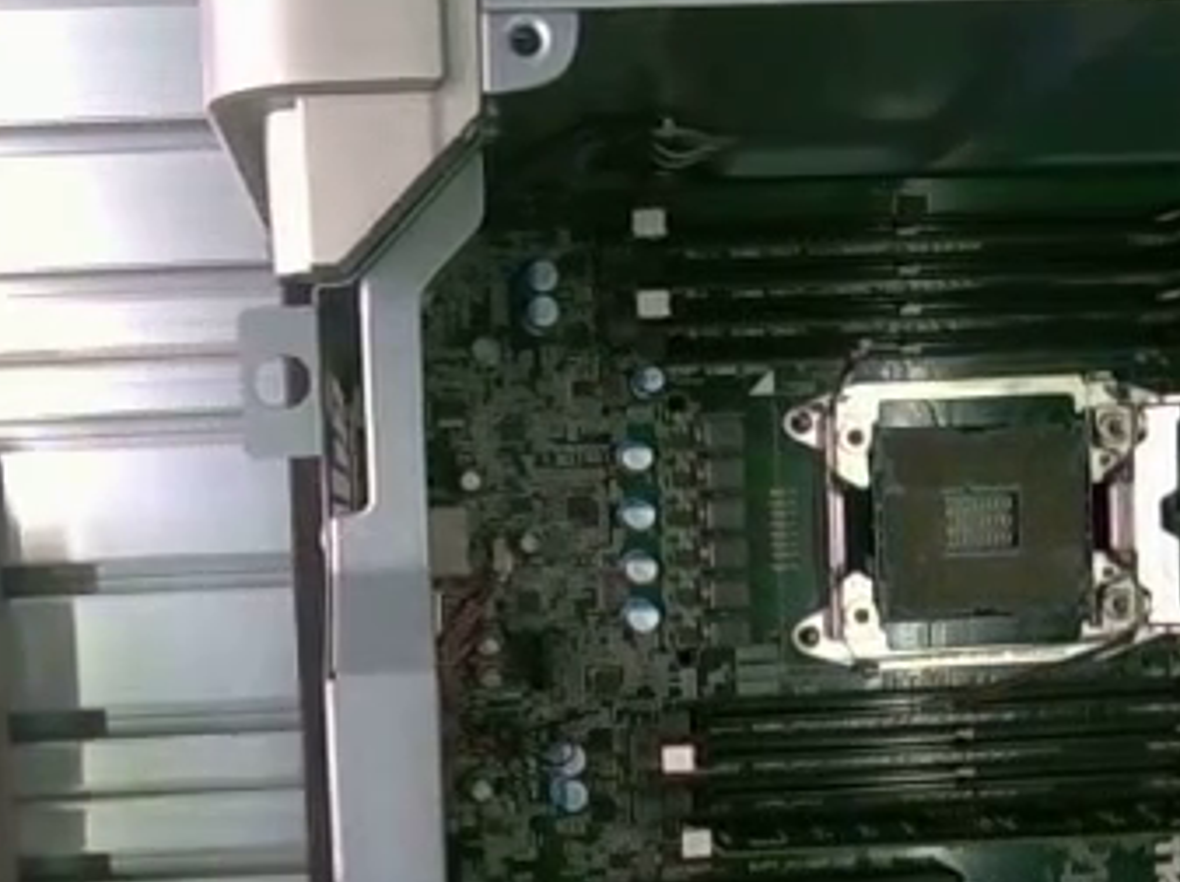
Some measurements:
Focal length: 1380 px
1. Need depth of the square CPU socket at <982, 505> from the camera. Measure in m.
around 0.362 m
2. Width of the square CPU socket at <982, 505> please. Measure in m.
around 0.057 m
